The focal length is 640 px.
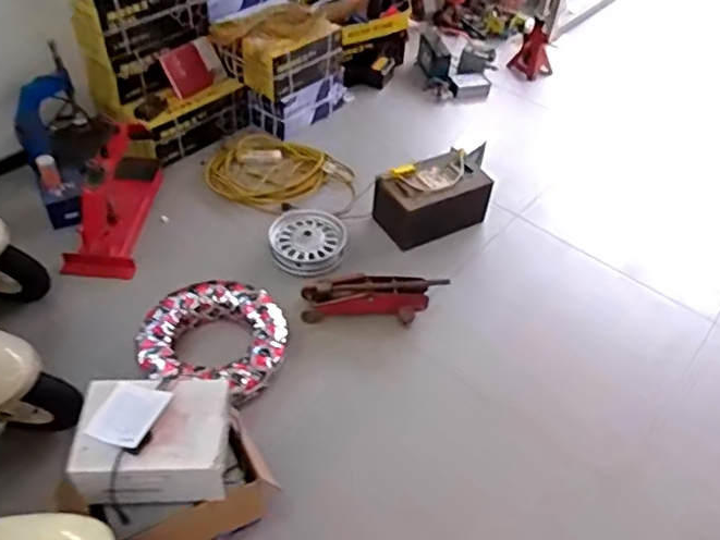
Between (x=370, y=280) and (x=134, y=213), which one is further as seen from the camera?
(x=134, y=213)

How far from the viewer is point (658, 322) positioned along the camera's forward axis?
7.327 feet

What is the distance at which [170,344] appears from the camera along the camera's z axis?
81.85 inches

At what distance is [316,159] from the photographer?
2.797 meters

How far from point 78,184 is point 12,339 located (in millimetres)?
1078

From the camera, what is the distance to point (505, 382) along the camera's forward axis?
2444 mm

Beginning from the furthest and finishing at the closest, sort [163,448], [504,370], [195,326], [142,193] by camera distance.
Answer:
[142,193], [504,370], [195,326], [163,448]

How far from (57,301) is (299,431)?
1108 mm

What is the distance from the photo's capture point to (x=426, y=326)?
2.513 meters

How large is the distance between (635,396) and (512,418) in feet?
1.466

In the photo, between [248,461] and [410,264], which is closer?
[248,461]

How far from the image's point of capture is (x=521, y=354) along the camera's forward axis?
8.059ft

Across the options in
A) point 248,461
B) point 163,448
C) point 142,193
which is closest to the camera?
point 163,448

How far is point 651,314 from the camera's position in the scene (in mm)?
2259

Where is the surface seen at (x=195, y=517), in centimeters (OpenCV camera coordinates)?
(-39.4, 59.4, 155.0)

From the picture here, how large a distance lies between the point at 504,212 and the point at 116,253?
1.535 m

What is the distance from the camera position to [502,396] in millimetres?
2435

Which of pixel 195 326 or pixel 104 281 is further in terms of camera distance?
pixel 104 281

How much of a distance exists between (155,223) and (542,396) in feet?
5.457

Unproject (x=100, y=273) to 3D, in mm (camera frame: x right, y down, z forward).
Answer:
(-983, 15, 2465)

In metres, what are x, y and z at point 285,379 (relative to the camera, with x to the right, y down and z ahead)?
(-0.247, 0.367, 2.156)

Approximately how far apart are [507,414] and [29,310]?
6.033ft

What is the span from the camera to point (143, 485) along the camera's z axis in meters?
1.457
